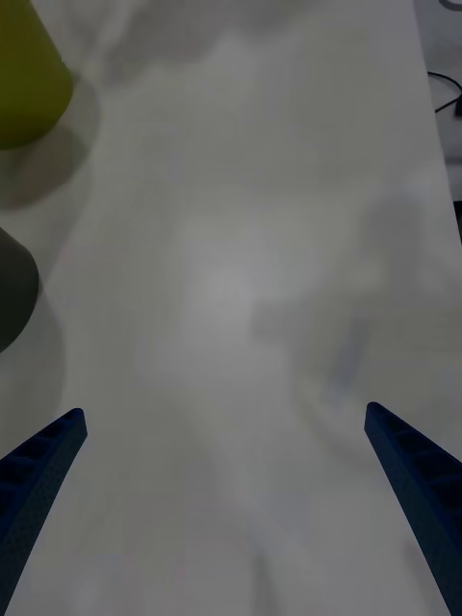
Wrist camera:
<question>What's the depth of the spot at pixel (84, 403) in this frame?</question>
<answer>0.371 m</answer>
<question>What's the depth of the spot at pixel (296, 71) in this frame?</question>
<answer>0.431 m</answer>
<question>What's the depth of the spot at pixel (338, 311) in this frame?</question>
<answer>0.342 m</answer>
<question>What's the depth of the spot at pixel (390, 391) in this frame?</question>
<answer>0.314 m</answer>
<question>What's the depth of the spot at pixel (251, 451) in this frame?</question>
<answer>0.321 m</answer>
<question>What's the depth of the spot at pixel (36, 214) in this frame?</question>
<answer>0.467 m</answer>
